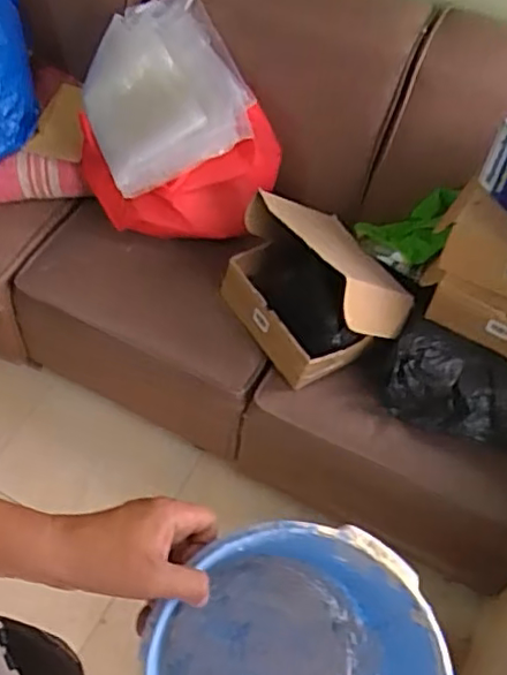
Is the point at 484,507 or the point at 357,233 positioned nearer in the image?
the point at 484,507

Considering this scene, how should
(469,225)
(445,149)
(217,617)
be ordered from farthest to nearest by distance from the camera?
(445,149)
(469,225)
(217,617)

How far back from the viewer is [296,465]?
4.593 ft

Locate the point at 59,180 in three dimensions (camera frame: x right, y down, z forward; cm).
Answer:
(-44.5, -35.7, 155.3)

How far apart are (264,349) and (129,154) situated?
19.50 inches

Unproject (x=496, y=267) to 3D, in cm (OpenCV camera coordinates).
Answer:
(39.1, -11.1, 117.0)

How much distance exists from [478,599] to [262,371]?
23.85 inches

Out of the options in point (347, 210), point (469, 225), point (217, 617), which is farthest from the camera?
point (347, 210)

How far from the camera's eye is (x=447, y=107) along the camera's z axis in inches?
56.80

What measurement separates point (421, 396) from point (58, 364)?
0.86 metres

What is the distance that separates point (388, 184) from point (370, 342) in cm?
53.8

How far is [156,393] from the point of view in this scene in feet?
4.83

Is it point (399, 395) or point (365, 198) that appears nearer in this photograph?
point (399, 395)

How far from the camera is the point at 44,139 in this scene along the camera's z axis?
5.201ft

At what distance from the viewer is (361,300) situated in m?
1.16

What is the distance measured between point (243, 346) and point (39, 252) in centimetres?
50.8

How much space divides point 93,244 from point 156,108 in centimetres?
30.6

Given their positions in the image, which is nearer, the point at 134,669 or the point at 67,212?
the point at 134,669

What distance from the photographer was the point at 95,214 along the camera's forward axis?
1.49 m

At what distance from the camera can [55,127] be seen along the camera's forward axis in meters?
1.61

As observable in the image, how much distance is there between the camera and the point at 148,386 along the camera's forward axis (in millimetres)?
1469

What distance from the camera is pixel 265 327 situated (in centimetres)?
128.3

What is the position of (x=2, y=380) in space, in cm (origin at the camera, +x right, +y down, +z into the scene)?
(-66.1, 11.4, 174.5)
